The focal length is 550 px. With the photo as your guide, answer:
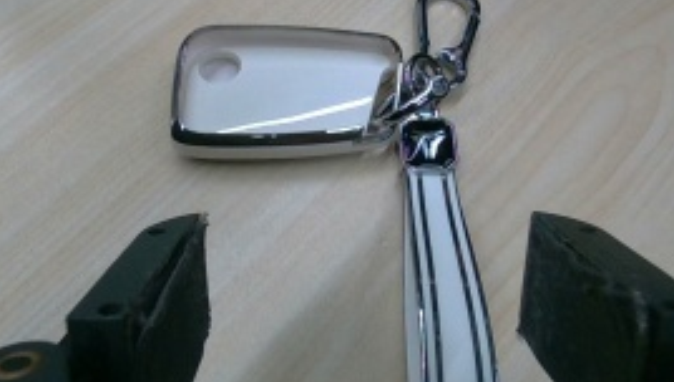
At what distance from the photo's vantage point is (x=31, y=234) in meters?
0.151

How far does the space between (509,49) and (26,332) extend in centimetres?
17.0

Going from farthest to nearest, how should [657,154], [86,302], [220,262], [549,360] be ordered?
[657,154], [220,262], [549,360], [86,302]

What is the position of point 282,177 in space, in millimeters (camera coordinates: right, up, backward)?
(-16, 4, -162)

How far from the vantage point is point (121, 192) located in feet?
0.518

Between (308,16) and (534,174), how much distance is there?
0.299 ft

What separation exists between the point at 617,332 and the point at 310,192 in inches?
3.95

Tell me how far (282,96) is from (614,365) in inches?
4.43

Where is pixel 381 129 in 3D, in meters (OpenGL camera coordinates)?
(0.012, 0.018, -0.158)

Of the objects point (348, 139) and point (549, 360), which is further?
point (348, 139)

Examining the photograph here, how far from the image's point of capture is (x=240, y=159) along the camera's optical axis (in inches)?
6.46

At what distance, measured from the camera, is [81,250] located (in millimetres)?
150

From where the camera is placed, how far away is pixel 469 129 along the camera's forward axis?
0.563ft

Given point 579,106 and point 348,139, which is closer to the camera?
point 348,139

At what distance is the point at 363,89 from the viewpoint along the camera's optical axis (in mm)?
161

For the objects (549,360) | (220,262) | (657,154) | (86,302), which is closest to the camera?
(86,302)

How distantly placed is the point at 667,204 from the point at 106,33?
7.29 inches

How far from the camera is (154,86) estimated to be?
6.84 inches

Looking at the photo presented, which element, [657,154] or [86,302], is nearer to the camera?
[86,302]

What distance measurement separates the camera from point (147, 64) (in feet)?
0.582

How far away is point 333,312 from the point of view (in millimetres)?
146

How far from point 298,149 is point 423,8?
71mm

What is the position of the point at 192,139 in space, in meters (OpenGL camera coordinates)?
(-0.041, 0.014, -0.153)
